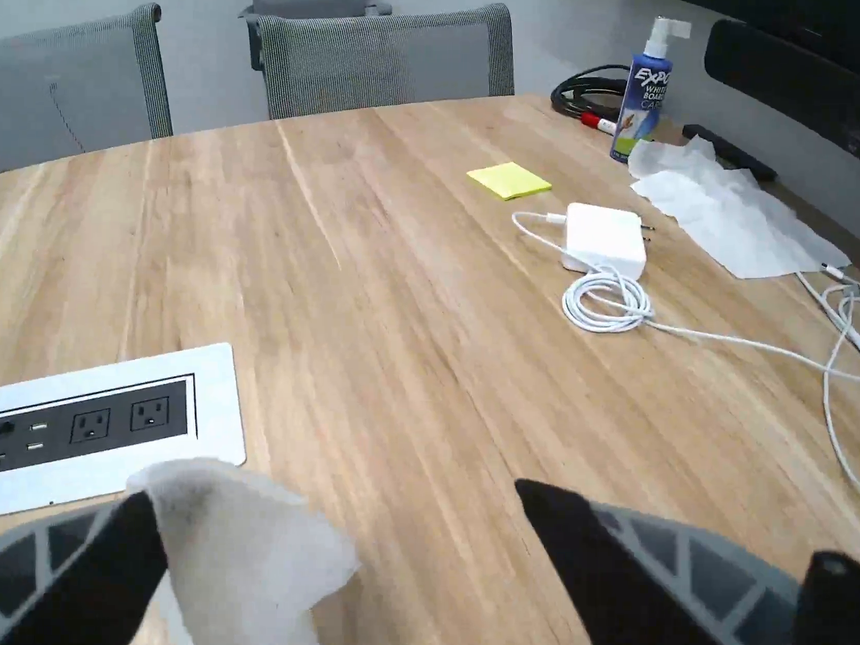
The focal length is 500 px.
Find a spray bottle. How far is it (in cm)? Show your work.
Pixel: (649, 75)
Endpoints: (620, 161), (670, 19)
Span in the image = sqrt((670 - 620)^2 + (161 - 19)^2) = 151 px
Physical span: about 18.9 cm
Distance from the camera = focal length * physical span / span in the image = 500 * 18.9 / 151 = 62.6 cm
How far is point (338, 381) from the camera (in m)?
0.373
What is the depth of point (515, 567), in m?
0.271
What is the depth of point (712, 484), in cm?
30.2
